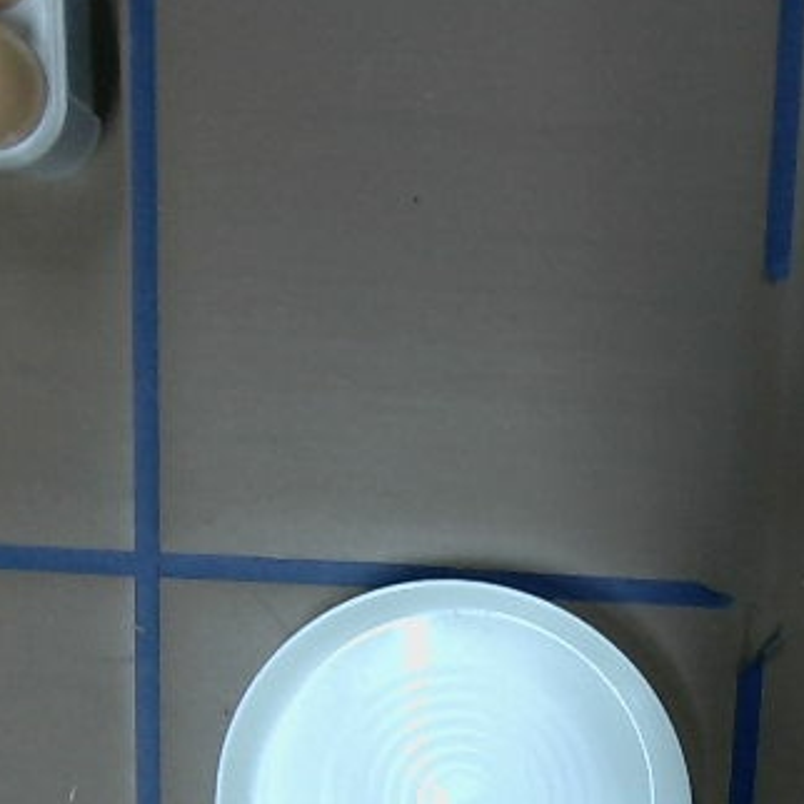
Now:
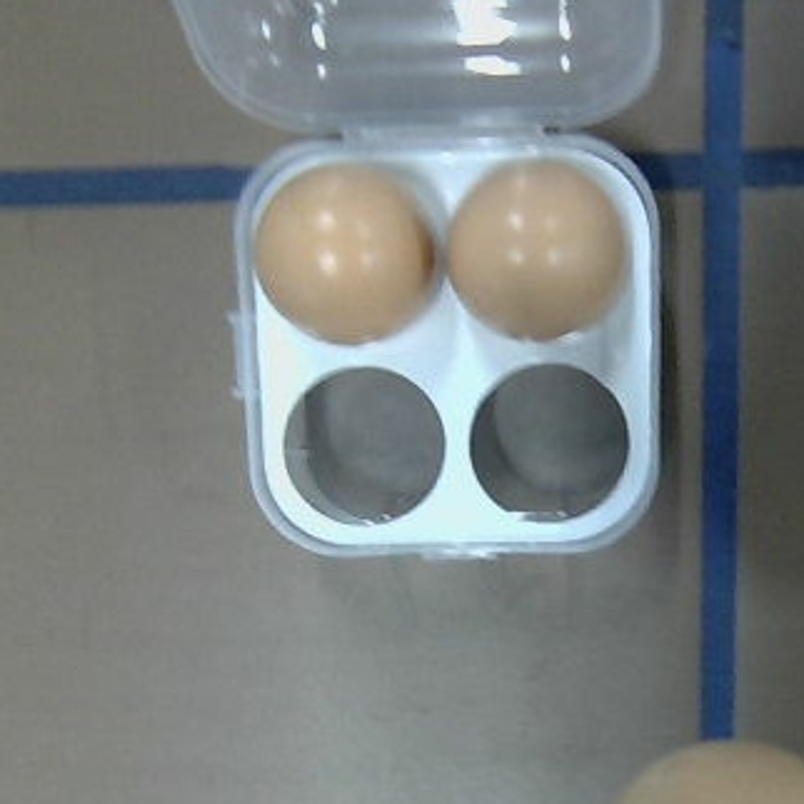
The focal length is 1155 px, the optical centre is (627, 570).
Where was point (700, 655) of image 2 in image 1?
[125, 282]
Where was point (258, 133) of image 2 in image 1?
out of view
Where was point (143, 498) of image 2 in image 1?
out of view
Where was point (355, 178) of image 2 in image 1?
out of view
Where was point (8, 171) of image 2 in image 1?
out of view
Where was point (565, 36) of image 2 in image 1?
out of view
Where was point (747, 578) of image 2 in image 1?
[161, 223]
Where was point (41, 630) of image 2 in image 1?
out of view
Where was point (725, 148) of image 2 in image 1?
out of view
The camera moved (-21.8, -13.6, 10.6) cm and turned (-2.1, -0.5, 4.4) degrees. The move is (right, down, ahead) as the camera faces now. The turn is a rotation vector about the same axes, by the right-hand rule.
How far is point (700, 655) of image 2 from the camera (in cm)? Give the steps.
Match in image 1: (125, 282)
Lens distortion: small
Without the rotation = (125, 282) rotated by (2.1, 0.5, -4.4) degrees = (110, 277)
Disparity in x = 110 - 700 = -590 px
Pixels from centre = 110 - 627 = -517 px
Depth = (focal length × move right - pixels from centre × move ahead) / disparity = (1155 × (-21.8) - (-517) × 10.6) / (-590) = (-25179 - (-5480.2)) / (-590) = -19698.8 / (-590) = 33.4 cm
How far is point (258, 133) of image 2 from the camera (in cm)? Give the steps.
Match in image 1: out of view, so can't triangulate
Estimated depth ≈ 30.9 cm
